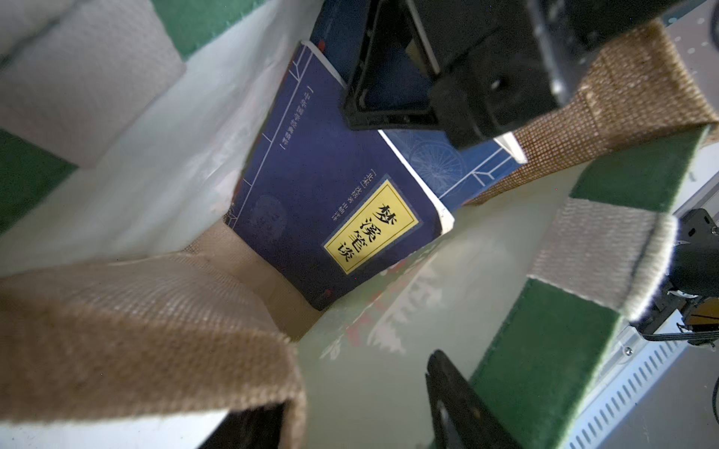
Needed: the hand-frame displacement taking the fingertips to the navy book at x=335, y=209.

Left: 1.7 centimetres, then up: 0.8 centimetres, then forward: 11.2 centimetres

Needed: the hand-frame displacement taking the fingertips to the yellow label.

Right: 1.8 centimetres, then up: 0.7 centimetres, then forward: 9.8 centimetres

